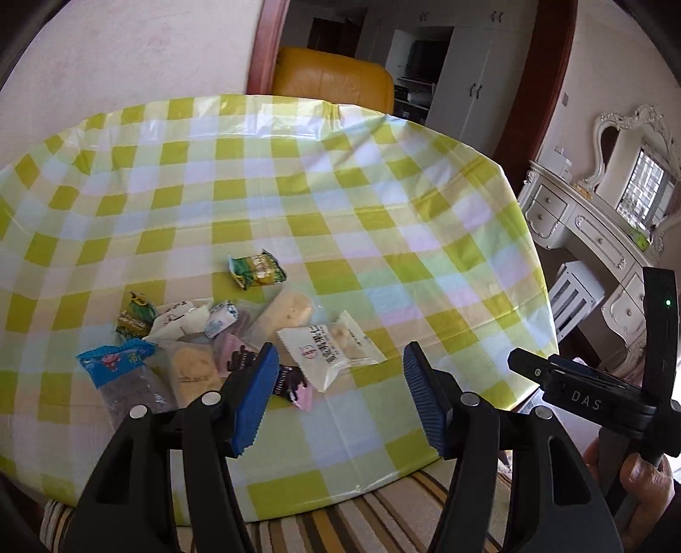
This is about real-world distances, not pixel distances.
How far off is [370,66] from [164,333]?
5.292 ft

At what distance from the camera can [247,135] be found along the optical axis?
0.453 metres

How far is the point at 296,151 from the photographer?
1.604 ft

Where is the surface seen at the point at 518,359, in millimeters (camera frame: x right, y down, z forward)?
(139, 60, 166)

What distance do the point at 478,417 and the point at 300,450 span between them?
158mm

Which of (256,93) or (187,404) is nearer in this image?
(187,404)

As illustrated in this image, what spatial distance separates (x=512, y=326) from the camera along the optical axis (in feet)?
1.048

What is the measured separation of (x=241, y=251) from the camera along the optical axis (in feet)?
1.040

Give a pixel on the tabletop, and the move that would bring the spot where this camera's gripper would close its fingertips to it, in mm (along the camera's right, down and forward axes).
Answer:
(383, 221), offset (69, -137, 292)

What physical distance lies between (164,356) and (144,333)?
3.6 cm

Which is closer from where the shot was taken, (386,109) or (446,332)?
(446,332)

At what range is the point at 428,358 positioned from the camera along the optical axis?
0.844ft

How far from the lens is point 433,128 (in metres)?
1.957

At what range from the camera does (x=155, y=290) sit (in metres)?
0.241

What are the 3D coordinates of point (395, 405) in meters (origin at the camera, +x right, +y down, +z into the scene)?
(0.048, 0.109, 0.213)

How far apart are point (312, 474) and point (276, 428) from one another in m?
0.047

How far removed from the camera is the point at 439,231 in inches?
16.62
